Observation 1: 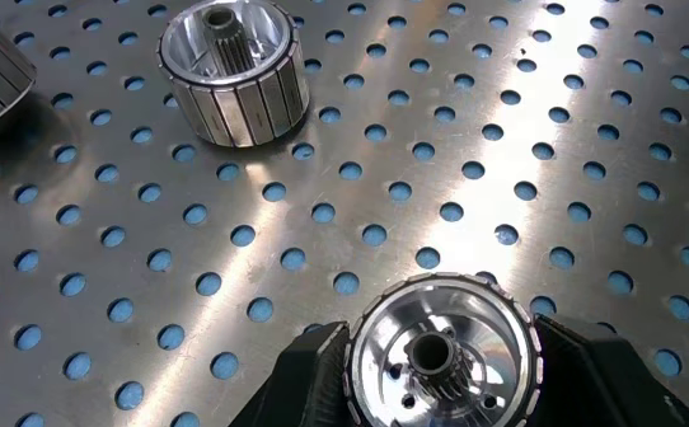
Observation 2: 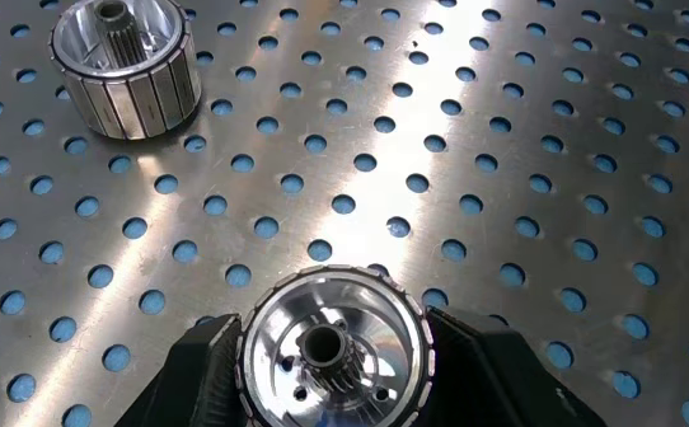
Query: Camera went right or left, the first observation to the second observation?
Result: right
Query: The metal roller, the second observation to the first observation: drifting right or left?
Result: right
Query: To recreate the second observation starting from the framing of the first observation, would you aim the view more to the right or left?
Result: right
